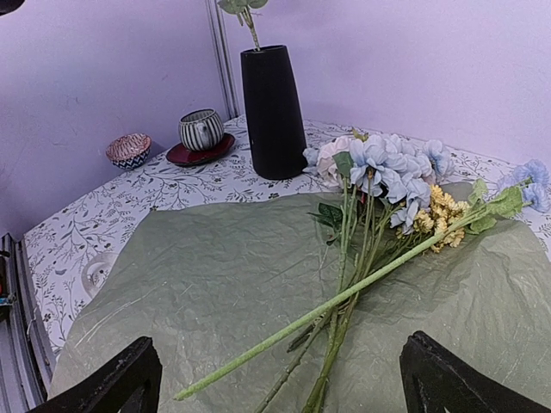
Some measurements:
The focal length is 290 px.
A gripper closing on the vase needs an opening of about 3.3 inches.
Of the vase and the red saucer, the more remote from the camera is the red saucer.
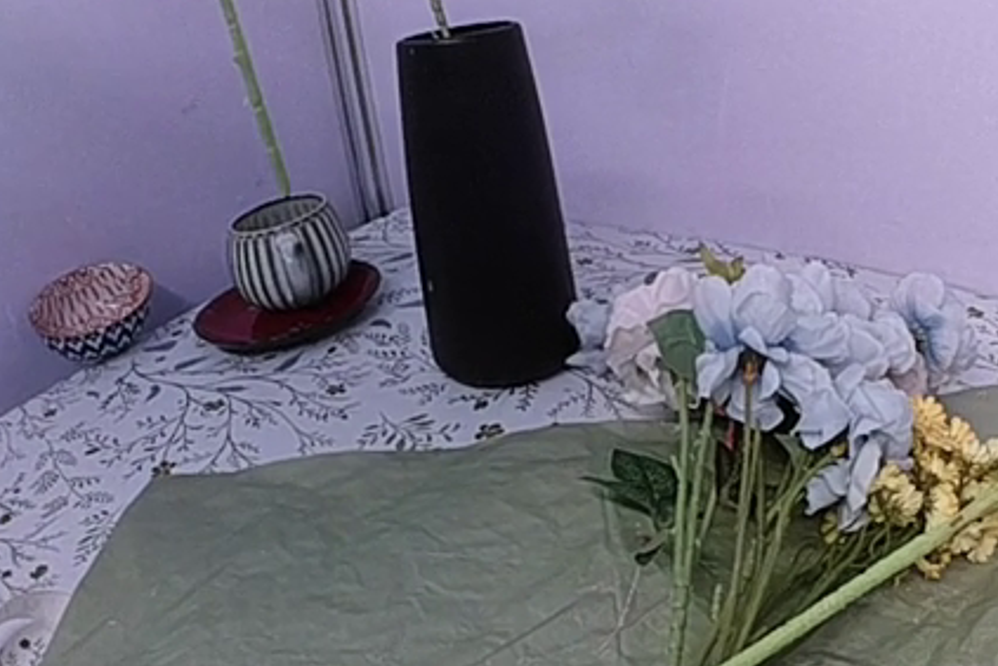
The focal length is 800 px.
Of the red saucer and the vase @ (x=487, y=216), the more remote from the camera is the red saucer.
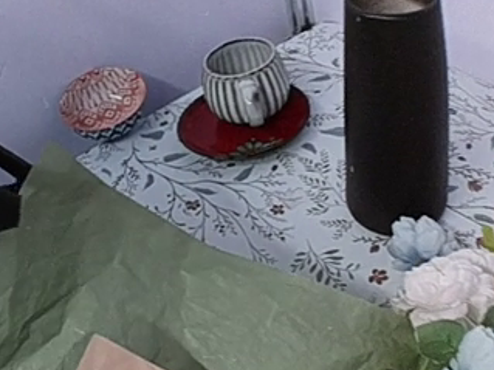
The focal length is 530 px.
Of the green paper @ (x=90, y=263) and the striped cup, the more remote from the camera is the striped cup.
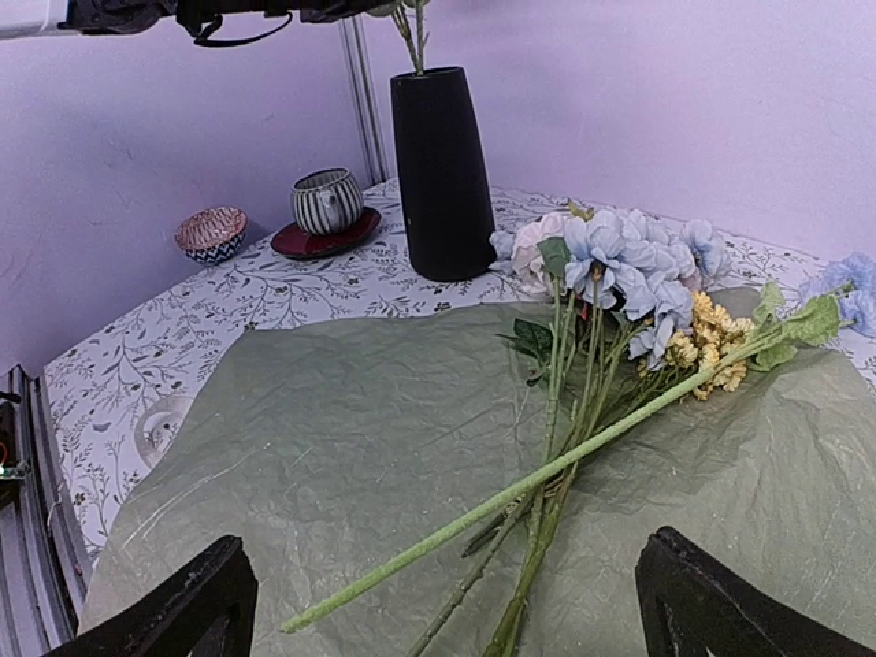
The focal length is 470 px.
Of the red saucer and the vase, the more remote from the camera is the red saucer.
